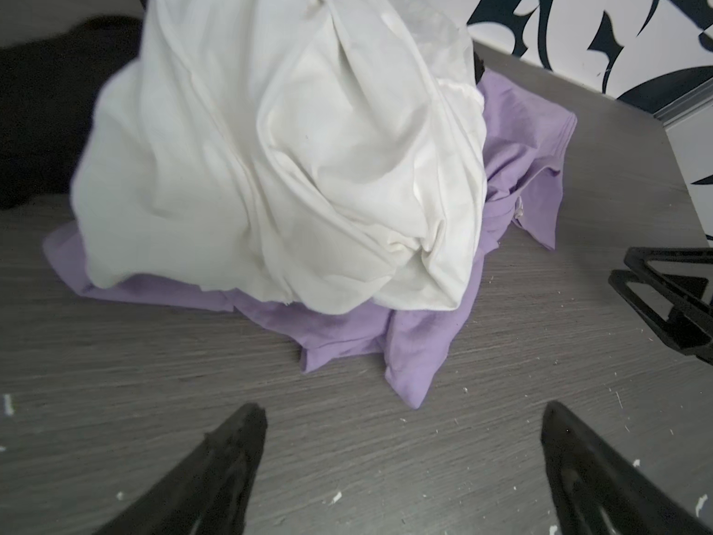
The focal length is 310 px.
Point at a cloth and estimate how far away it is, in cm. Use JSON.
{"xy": [281, 169], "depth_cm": 15.3}
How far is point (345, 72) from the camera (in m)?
0.19
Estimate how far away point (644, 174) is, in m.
0.54
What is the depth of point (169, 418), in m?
0.18
